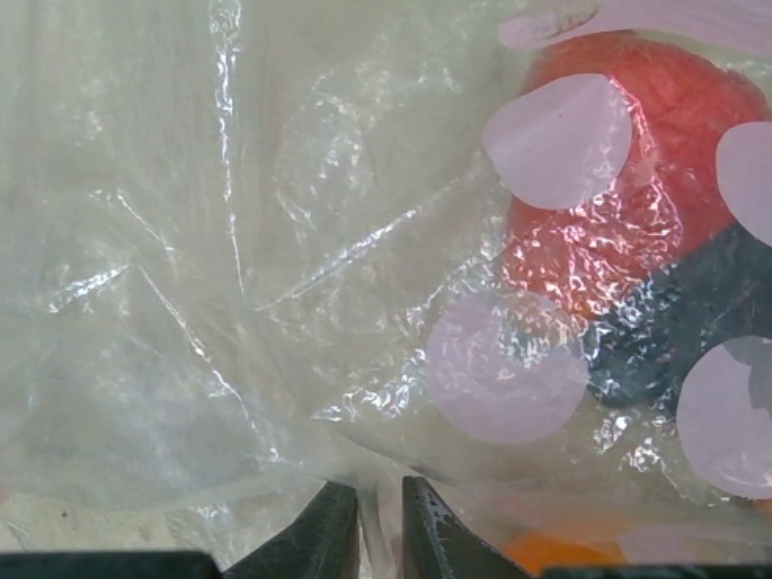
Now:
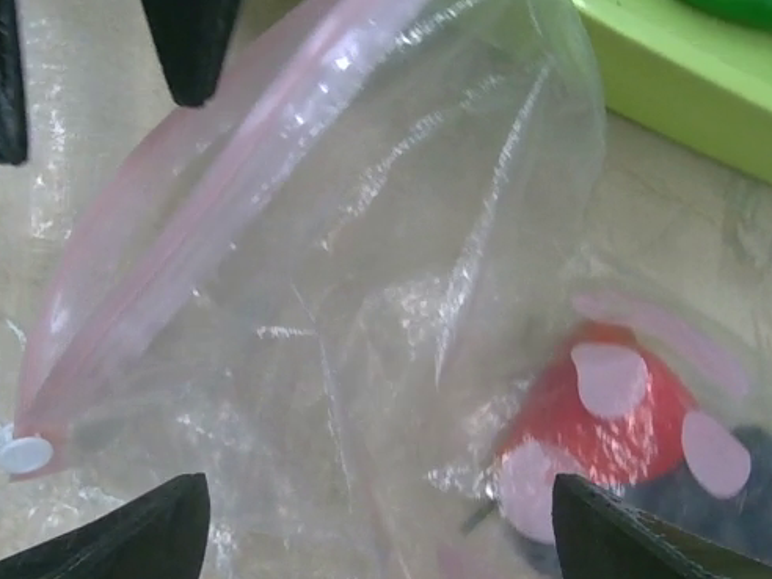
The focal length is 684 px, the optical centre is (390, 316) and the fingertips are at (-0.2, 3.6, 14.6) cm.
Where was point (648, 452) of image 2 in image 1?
[663, 230]
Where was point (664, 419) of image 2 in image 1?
[678, 165]
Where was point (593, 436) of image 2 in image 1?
[562, 243]
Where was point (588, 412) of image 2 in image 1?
[540, 210]
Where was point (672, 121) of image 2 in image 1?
out of view
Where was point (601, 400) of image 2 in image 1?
[553, 183]
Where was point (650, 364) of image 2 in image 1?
[633, 82]
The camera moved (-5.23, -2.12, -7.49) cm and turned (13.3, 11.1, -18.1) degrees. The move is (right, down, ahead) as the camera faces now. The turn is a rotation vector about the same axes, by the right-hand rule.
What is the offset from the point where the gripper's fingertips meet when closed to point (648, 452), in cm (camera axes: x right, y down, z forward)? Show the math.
Match in image 1: (663, 230)
Lens distortion: small
Corrected for the turn = (663, 230) rotated by (-13.3, -11.1, 18.1) degrees = (510, 453)
Shift in x = 510 − 648 = -138 px
Pixels from centre = 510 − 390 = 120 px
Depth = (focal length × move right − pixels from centre × move ahead) ÷ shift = (684 × (-5.23) − 120 × (-7.49)) ÷ (-138) = (-3577.32 − (-898.8)) ÷ (-138) = -2678.52 ÷ (-138) = 19.4 cm
Right of the camera = (x − centre x) × depth ÷ focal length = (648 − 390) × 19.4 ÷ 684 = 7.3 cm
Down from the camera = (y − centre y) × depth ÷ focal length = (452 − 316) × 19.4 ÷ 684 = 3.9 cm
From the fingertips = (right, down, depth) − fingertips = (7.3, 3.9, 19.4) − (-0.2, 3.6, 14.6) = (7.5, 0.3, 4.8) cm
Would closing now pinch that exact spot? no
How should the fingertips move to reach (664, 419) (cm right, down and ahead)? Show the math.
Match in image 1: (678, 165)
Lens distortion: small
Corrected for the turn = (678, 165) rotated by (-13.3, -11.1, 18.1) degrees = (537, 398)
Shift in x = 537 − 664 = -127 px
Pixels from centre = 537 − 390 = 147 px
Depth = (focal length × move right − pixels from centre × move ahead) ÷ shift = (684 × (-5.23) − 147 × (-7.49)) ÷ (-127) = (-3577.32 − (-1101.03)) ÷ (-127) = -2476.29 ÷ (-127) = 19.5 cm
Right of the camera = (x − centre x) × depth ÷ focal length = (664 − 390) × 19.5 ÷ 684 = 7.8 cm
Down from the camera = (y − centre y) × depth ÷ focal length = (419 − 316) × 19.5 ÷ 684 = 2.9 cm
From the fingertips = (right, down, depth) − fingertips = (7.8, 2.9, 19.5) − (-0.2, 3.6, 14.6) = (8.0, -0.7, 4.9) cm
Would closing now pinch that exact spot? no
